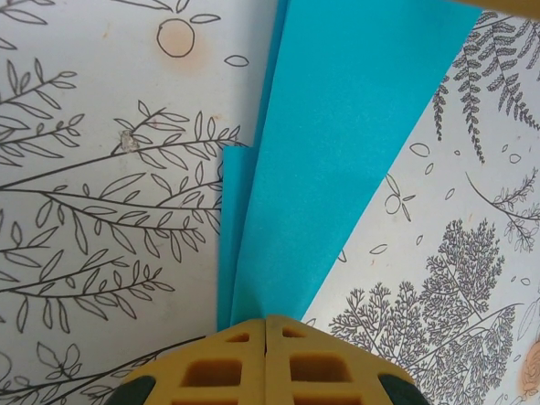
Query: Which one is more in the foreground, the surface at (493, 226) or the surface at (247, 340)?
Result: The surface at (247, 340).
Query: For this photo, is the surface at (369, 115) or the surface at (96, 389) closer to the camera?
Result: The surface at (96, 389).
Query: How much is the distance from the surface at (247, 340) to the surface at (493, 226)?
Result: ~12.1 centimetres.
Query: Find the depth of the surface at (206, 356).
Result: ~7.1 centimetres.
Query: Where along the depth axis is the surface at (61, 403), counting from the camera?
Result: ~7.3 centimetres.
